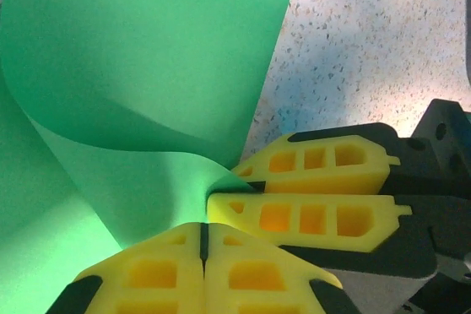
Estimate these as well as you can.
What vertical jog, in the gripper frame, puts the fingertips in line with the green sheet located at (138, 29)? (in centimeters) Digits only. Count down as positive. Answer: -5.2
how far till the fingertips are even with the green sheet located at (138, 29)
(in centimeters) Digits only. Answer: 3.3
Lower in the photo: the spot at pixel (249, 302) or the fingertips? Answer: the spot at pixel (249, 302)
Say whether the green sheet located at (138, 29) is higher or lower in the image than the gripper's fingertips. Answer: higher
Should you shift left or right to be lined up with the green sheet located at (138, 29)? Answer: left
